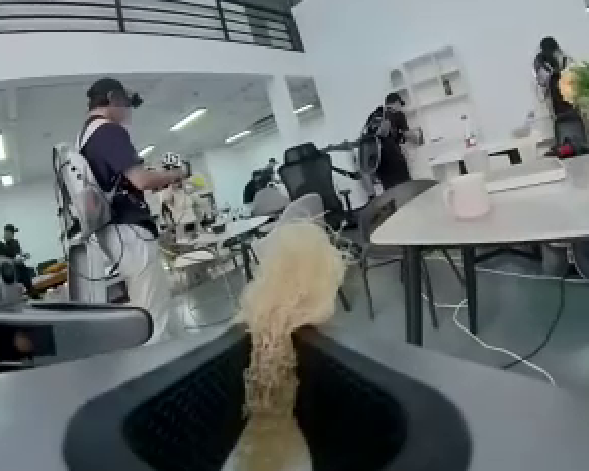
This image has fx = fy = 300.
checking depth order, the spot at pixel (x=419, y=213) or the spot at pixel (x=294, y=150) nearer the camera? the spot at pixel (x=419, y=213)
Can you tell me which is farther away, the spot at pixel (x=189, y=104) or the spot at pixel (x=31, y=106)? the spot at pixel (x=189, y=104)
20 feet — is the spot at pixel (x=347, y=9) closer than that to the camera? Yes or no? yes
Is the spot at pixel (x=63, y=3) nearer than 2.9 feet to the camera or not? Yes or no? no
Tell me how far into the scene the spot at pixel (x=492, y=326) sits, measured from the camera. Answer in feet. about 4.4 feet
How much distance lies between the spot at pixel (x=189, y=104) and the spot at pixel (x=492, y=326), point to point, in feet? about 14.4 feet
